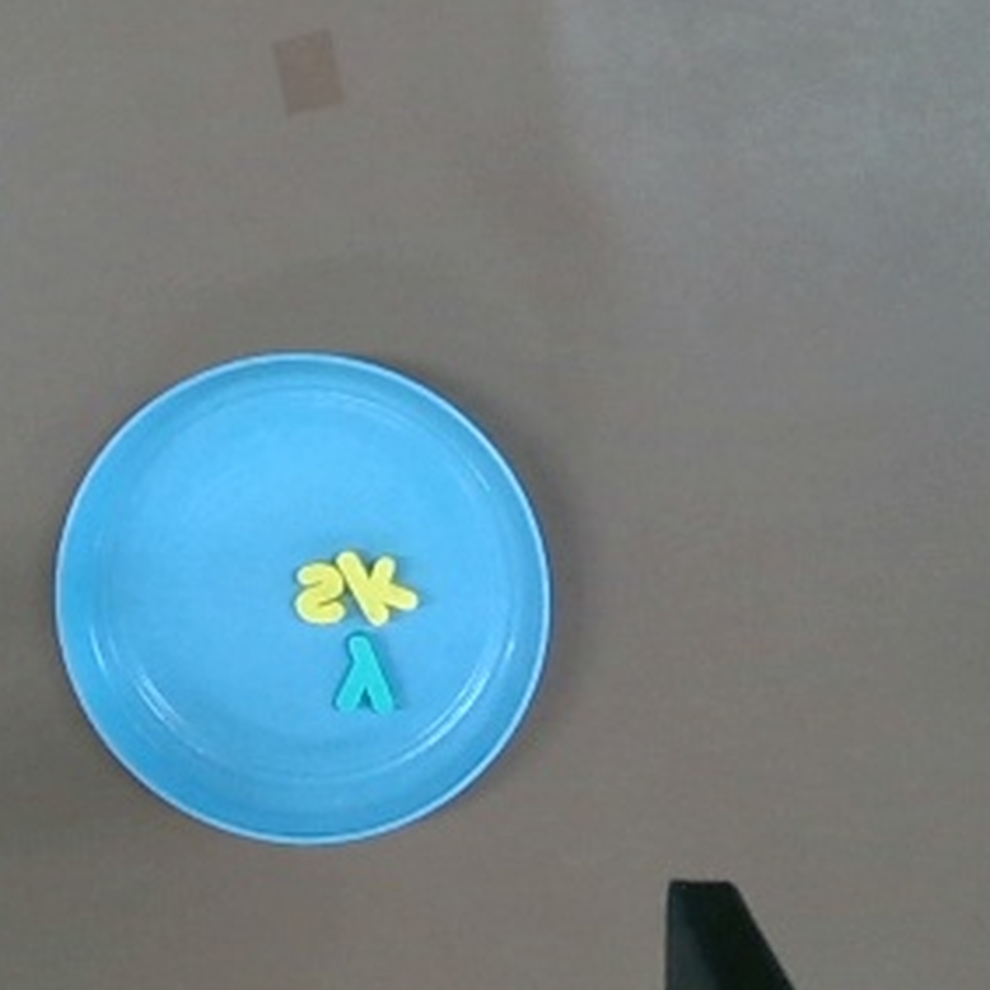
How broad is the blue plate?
The span of the blue plate from edge to edge is 19.6 centimetres.
